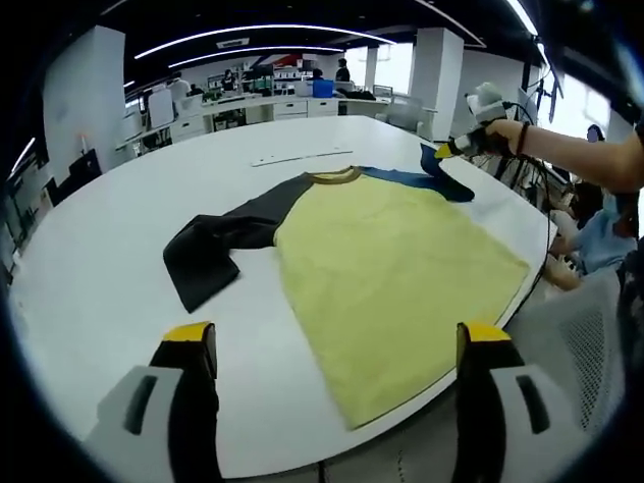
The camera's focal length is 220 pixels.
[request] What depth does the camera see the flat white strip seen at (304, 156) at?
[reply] 56.2 centimetres.
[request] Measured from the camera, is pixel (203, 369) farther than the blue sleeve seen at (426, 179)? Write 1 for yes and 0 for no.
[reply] 0
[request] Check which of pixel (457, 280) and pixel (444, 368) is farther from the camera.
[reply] Pixel (457, 280).
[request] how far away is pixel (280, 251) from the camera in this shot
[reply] 29.1 centimetres.
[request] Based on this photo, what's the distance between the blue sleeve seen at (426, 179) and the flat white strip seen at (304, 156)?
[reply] 32.9 centimetres.
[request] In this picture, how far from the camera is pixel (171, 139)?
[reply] 164.7 centimetres.
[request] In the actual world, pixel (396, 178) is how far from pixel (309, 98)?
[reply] 237.3 centimetres.
